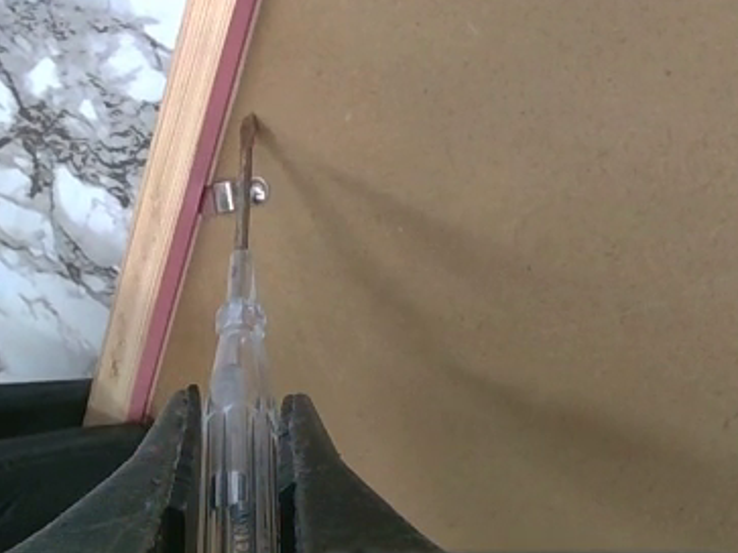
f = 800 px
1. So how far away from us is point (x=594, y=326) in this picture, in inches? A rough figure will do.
7 inches
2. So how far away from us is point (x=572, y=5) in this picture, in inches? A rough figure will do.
6 inches
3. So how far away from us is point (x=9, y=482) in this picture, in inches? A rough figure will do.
8 inches
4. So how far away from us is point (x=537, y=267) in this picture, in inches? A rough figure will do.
7 inches
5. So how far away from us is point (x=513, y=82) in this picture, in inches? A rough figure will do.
7 inches
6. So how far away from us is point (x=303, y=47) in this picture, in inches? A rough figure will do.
8 inches
